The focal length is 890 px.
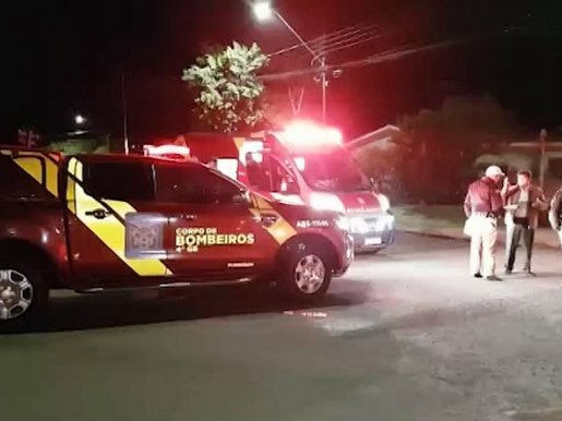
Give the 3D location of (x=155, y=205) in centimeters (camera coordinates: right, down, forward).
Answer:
(-141, -6, 1002)

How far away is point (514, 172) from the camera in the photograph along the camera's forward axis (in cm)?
3299

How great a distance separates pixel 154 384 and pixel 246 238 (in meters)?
3.68

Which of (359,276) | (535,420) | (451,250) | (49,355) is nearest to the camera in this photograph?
(535,420)

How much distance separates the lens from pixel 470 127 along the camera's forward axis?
3966 cm

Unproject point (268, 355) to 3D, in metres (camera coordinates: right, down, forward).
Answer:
(-0.11, 1.32, 8.15)

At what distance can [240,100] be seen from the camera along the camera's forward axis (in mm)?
31254

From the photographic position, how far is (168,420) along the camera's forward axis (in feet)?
20.0

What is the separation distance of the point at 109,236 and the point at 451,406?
4.68 meters

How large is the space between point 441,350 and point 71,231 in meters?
4.10

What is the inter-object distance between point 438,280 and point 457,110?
92.5ft

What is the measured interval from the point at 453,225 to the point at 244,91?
30.0 ft

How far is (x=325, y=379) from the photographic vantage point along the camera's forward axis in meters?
7.24

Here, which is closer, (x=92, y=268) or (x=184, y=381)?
(x=184, y=381)

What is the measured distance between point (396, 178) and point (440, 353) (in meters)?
29.9

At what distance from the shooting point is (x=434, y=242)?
68.7 ft

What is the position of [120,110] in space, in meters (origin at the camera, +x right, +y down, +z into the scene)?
(-11.21, -6.98, 62.55)

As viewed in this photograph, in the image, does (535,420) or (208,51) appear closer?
(535,420)

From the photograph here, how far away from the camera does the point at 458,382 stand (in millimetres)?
7135

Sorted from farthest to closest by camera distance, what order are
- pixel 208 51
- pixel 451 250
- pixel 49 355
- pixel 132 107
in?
pixel 132 107 → pixel 208 51 → pixel 451 250 → pixel 49 355

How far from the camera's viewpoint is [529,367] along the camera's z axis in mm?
7650

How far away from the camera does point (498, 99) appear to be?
150 ft

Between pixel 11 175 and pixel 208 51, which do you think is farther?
pixel 208 51
